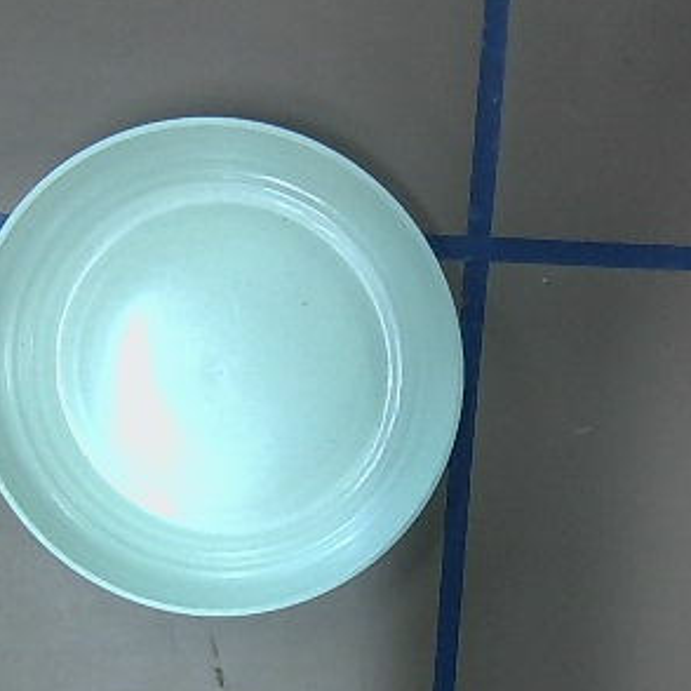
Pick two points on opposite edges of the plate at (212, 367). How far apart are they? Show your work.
Real span ~ 19.6 cm
Edges: (213, 118), (213, 614)
Apparent span = 614 - 118 = 496 px
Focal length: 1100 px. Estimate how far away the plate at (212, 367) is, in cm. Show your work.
Distance from the camera = focal length * real span / apparent span = 1100 * 19.6 / 496 = 43.5 cm
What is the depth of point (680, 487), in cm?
47.6
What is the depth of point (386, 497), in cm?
45.7
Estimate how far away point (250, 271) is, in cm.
44.3
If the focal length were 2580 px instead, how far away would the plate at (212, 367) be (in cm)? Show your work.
Distance from the camera = focal length * real span / apparent span = 2580 * 19.6 / 496 = 102.0 cm
